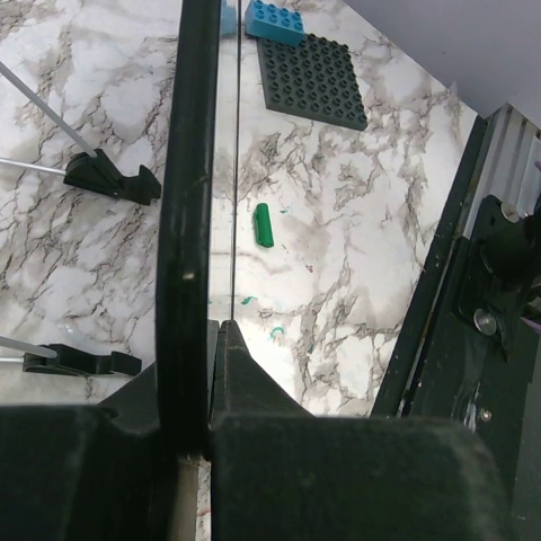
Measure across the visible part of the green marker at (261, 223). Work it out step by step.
True size ≈ 4.0 cm
Edges: (259, 204), (265, 246)
Apparent size = √((265 - 259)² + (246 - 204)²) = 42 px
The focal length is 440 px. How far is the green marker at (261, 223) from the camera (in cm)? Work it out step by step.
Distance from the camera = focal length × true size / apparent size = 440 × 4.0 / 42 = 41.9 cm
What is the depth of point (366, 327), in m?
0.410
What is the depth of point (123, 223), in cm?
35.6
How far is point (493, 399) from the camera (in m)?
0.431
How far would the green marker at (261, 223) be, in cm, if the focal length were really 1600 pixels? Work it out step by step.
Distance from the camera = focal length × true size / apparent size = 1600 × 4.0 / 42 = 152.4 cm
